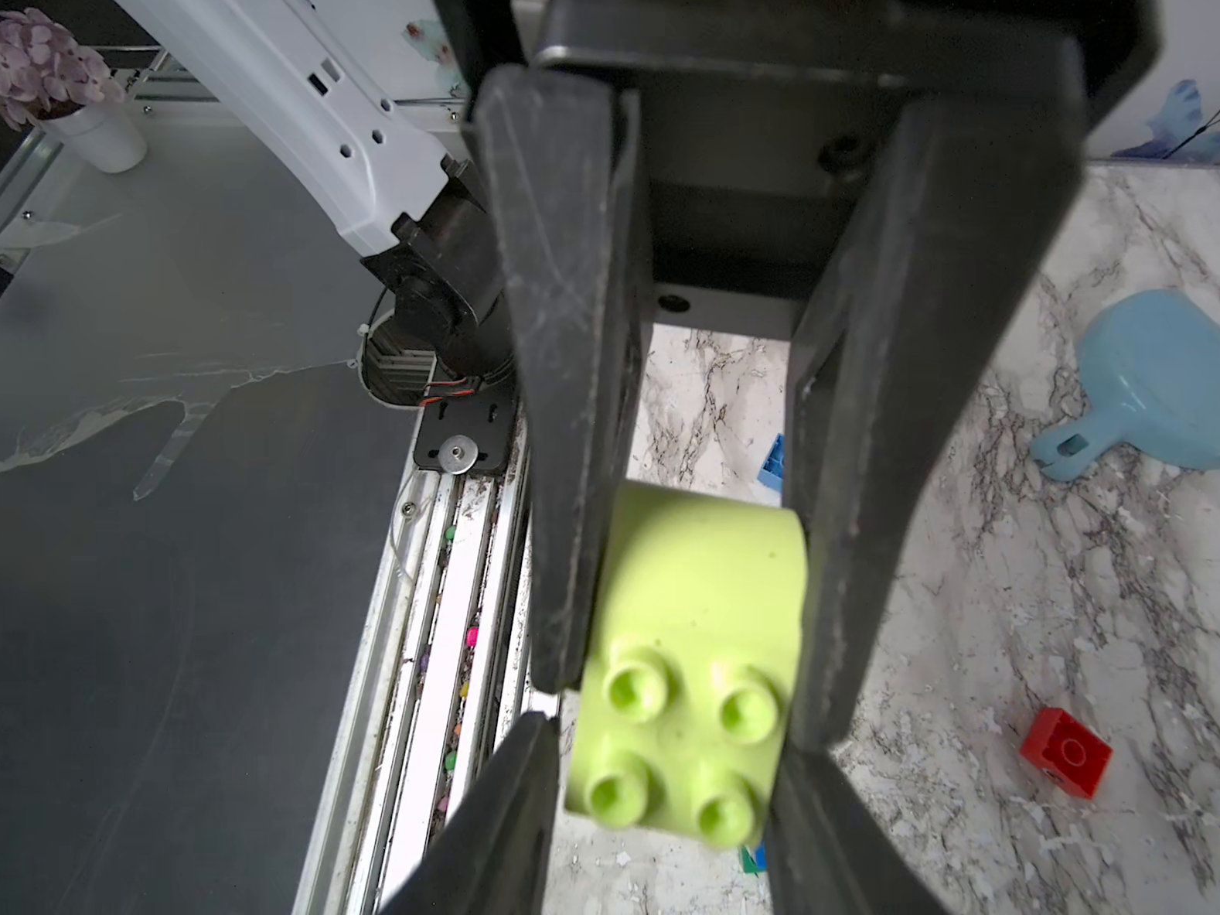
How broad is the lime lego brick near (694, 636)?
Looks like 3.1 centimetres.
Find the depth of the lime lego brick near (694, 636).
I'd estimate 7.7 centimetres.
